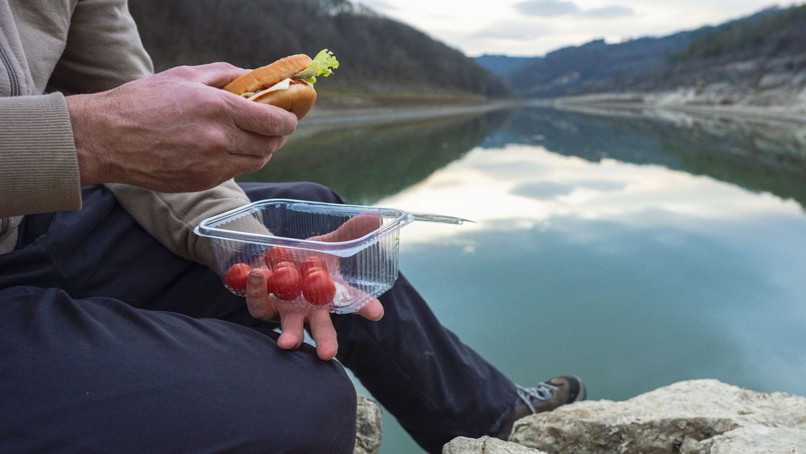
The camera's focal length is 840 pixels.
In this image, the depth of the sandwich is roughly sixty-one centimetres.
Taking depth into account, the clear plastic container at [310, 247] and the point at [173, 168] are ten centimetres apart.
In camera coordinates, the clear plastic container has a depth of fifty-seven centimetres.
As the crow flies, the point at [379, 277] to the sandwich at [286, 81] is sixteen centimetres.
The distance from the camera to the point at [224, 162] is fifty-six centimetres.
A straight line from the point at [105, 101] to the point at [224, 162] would be eight centimetres long.
